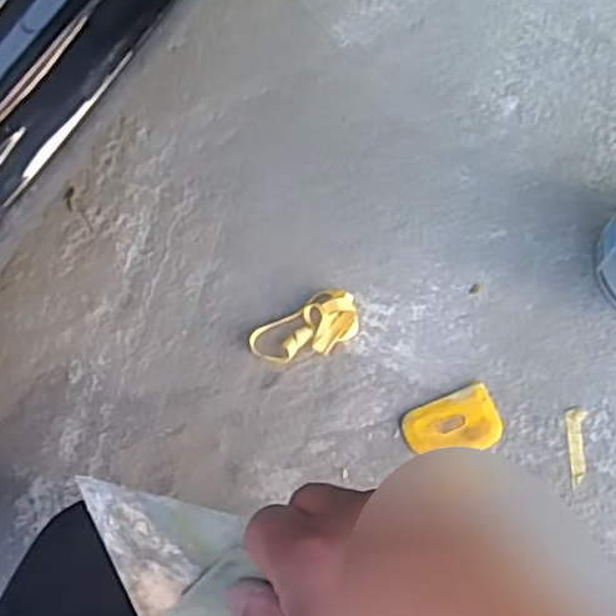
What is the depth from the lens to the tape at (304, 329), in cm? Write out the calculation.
Edges: (254, 356), (356, 300)
Real size parallel to the image plane ≈ 13.0 cm
Size in pixels = √((356 - 254)² + (356 - 300)²) = 116 px
Focal length ≈ 700 px
Distance from the camera = focal length × real size / size in pixels = 700 × 13.0 / 116 = 78.4 cm
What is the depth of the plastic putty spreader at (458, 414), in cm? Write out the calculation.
Edges: (400, 424), (503, 424)
Real size parallel to the image plane ≈ 11.2 cm
Size in pixels = 503 - 400 = 103 px
Distance from the camera = focal length × real size / size in pixels = 700 × 11.2 / 103 = 76.1 cm
